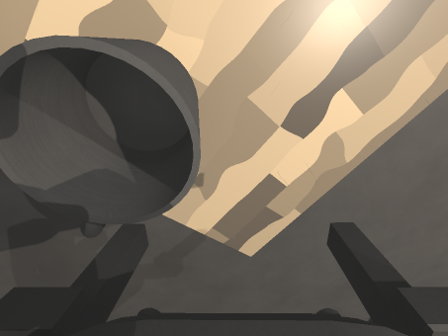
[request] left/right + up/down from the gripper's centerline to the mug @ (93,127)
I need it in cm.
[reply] Left 9.4 centimeters / up 4.0 centimeters
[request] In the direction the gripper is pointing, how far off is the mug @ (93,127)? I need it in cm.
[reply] 5.8 centimeters
